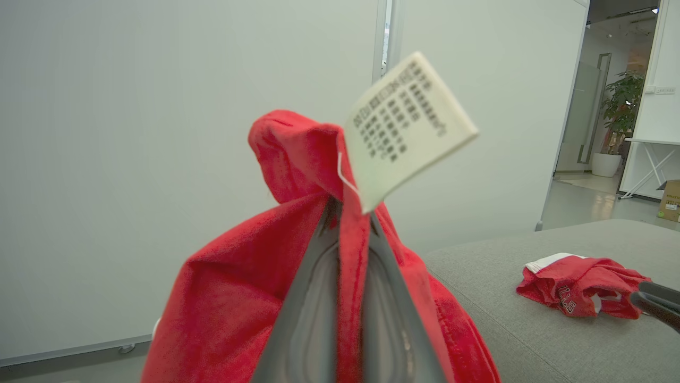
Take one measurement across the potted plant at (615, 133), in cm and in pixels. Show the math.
Real size ~ 141.8 cm
Opposite edges: (608, 176), (627, 71)
Size in pixels = sqrt((627 - 608)**2 + (176 - 71)**2) = 107 px
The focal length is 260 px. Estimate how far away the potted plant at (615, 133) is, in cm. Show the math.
Distance from the camera = focal length * real size / size in pixels = 260 * 141.8 / 107 = 344.6 cm
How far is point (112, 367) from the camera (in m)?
0.620
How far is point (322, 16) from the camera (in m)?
0.648
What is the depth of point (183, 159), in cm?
59.9
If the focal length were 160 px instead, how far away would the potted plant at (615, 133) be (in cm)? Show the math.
Distance from the camera = focal length * real size / size in pixels = 160 * 141.8 / 107 = 212.0 cm
